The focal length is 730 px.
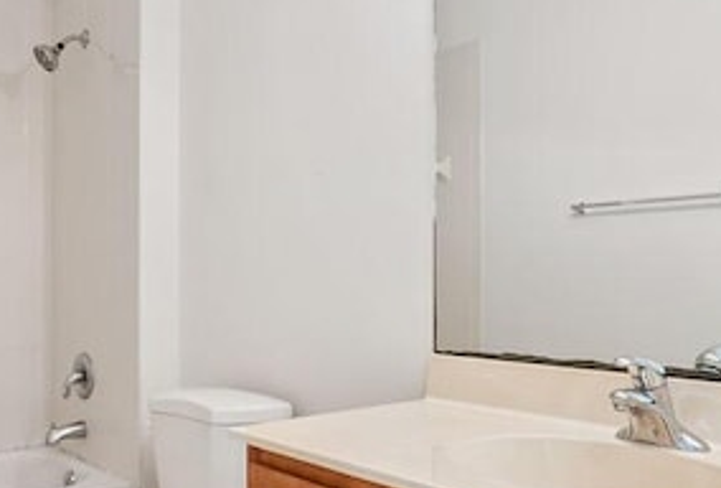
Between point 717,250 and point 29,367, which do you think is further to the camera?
point 29,367

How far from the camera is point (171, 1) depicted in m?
2.42

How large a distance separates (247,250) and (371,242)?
0.50 meters

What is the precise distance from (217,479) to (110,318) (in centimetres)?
88

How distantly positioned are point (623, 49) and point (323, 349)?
0.97 meters

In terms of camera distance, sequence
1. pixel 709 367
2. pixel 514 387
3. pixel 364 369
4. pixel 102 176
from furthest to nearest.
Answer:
pixel 102 176
pixel 364 369
pixel 514 387
pixel 709 367

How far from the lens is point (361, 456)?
108 centimetres

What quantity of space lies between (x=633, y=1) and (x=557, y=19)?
16 cm

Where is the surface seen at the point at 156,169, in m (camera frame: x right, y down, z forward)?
(-0.68, -0.24, 2.36)

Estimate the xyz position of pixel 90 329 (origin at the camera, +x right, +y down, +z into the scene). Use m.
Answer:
(-0.99, 0.31, 2.56)

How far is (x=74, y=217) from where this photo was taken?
107 inches

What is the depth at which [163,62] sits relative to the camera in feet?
7.87

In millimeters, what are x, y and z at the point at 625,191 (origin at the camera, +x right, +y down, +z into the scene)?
(473, -89, 1359)

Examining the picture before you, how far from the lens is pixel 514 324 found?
4.90 ft

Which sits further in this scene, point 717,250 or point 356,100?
point 356,100

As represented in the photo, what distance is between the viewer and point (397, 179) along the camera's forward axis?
171 cm

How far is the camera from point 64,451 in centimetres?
265

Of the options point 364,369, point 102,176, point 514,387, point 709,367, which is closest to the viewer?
point 709,367

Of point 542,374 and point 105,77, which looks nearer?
point 542,374

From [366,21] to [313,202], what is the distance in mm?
459

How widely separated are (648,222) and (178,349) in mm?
1561

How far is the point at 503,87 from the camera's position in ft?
5.13

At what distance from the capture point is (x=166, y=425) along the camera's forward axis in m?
1.92
